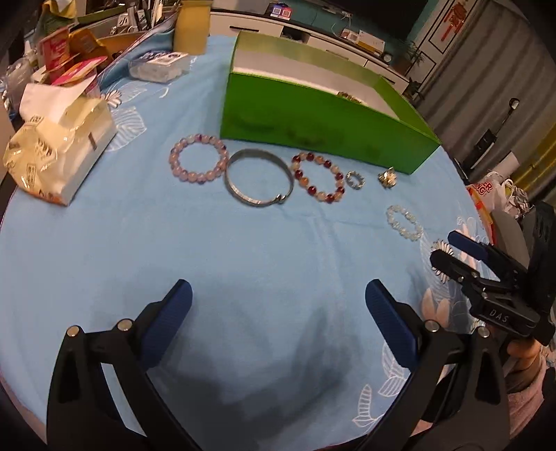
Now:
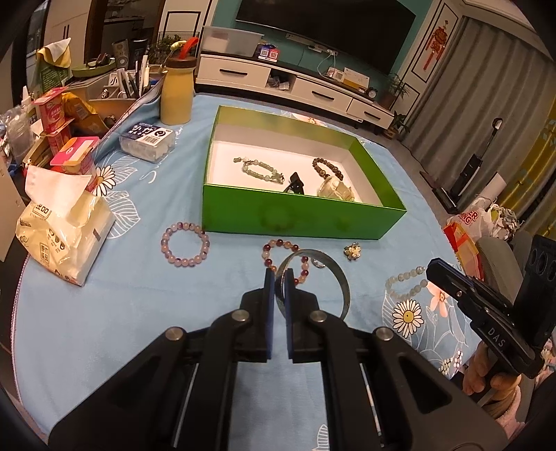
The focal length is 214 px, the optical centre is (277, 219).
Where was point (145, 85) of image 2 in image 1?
[158, 19]
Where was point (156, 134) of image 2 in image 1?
[170, 56]
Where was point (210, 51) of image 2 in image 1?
[219, 9]
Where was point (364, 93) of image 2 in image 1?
[379, 57]
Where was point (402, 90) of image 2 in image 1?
[418, 57]
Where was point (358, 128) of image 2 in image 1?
hidden
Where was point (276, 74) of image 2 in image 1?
[288, 32]
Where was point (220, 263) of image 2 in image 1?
[240, 171]
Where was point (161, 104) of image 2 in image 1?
[174, 36]
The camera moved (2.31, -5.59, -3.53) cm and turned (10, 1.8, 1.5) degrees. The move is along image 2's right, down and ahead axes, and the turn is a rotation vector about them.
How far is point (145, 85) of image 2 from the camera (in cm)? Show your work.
Same point in image 1: (158, 19)
Lens distortion: too large to triangulate
Depth by eye: about 30.0 cm
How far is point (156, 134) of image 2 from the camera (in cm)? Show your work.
Same point in image 1: (170, 56)
Lens distortion: too large to triangulate
Depth by eye: about 28.0 cm
